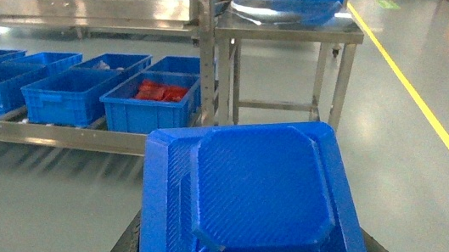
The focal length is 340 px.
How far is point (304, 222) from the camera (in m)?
0.06
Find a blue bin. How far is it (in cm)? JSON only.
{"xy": [253, 249], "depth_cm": 6.2}
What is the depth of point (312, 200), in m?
0.07
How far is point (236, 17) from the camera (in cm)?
146.4
